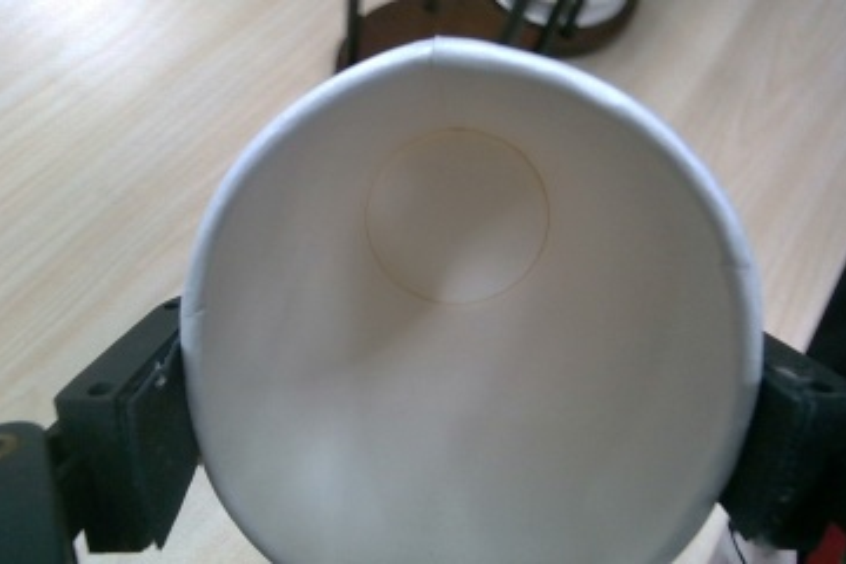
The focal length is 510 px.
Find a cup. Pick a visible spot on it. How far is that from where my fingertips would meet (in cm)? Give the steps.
Where the fingertips would meet: pixel (424, 316), depth ≈ 11.4 cm
Cup: pixel (471, 318), depth ≈ 12.7 cm
Ahead = object depth - fingertip depth = 12.7 - 11.4 = 1.3 cm
Right of the fingertips ≈ 1.3 cm
Down from the fingertips ≈ 0.2 cm
Total distance = sqrt(ahead^2 + right^2 + down^2) = sqrt(1.3^2 + 1.3^2 + 0.2^2) = 1.8 cm
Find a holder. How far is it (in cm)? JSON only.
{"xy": [471, 24], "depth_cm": 26.8}
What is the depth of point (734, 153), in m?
0.271
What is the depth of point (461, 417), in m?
0.106
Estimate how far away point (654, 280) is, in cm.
8.1
